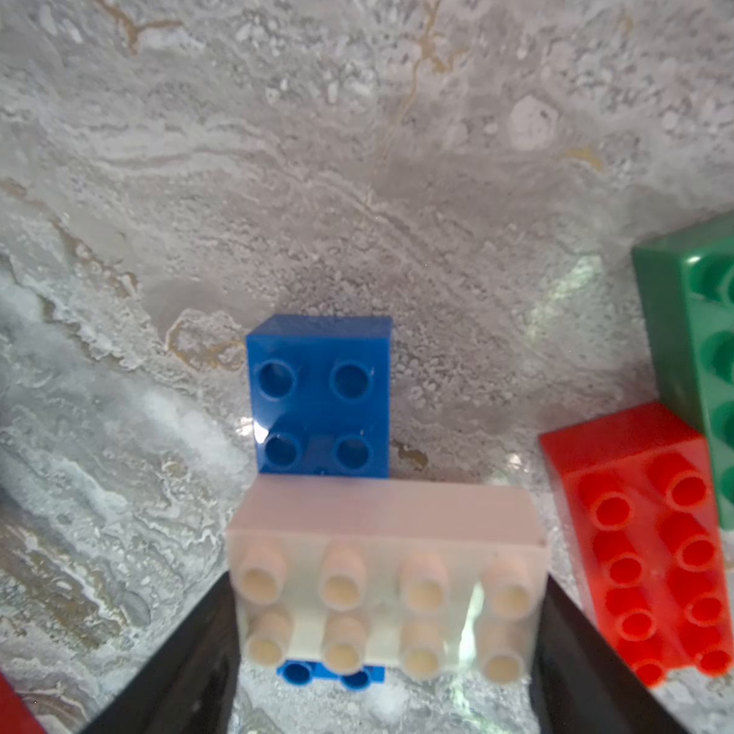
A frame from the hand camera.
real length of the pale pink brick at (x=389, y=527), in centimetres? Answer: 6.3
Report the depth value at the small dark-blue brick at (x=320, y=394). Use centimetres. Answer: 9.3
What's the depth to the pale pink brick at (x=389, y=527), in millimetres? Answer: 83
